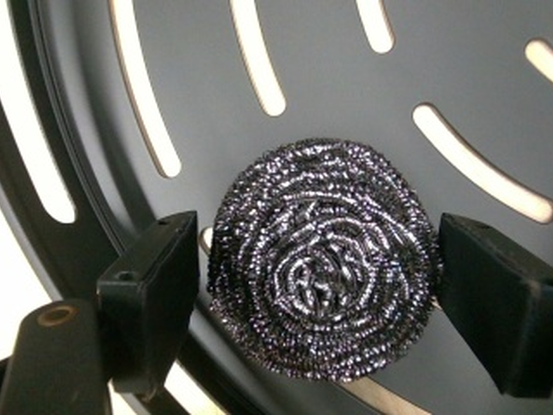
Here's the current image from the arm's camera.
(1) Taking depth into account, what's the distance between the spot at pixel (367,116) and the spot at pixel (156,204)? Answer in a sentence.
Solution: A straight line from the spot at pixel (367,116) to the spot at pixel (156,204) would be 3.0 inches long.
(2) Quick one: depth of the spot at pixel (78,42)? Answer in a sentence.
Solution: Measured from the camera, the spot at pixel (78,42) is 4.9 inches away.
(3) Depth of the spot at pixel (320,125) from the viewer? Answer in a sentence.
Solution: The camera sees the spot at pixel (320,125) at a depth of 4.8 inches.
(4) Depth of the spot at pixel (156,204) from the viewer? Use a full sentence.
Solution: The distance from the camera to the spot at pixel (156,204) comes out to 5.0 inches.
(5) the spot at pixel (237,351) or the spot at pixel (502,357) nearer to camera
Answer in a sentence.
Solution: For the spot at pixel (237,351) versus the spot at pixel (502,357), closer to the camera is the spot at pixel (502,357).
(6) What's the depth of the spot at pixel (394,291) in this frame? Answer in a sentence.
Solution: The estimated depth of the spot at pixel (394,291) from the camera is 2.9 inches.
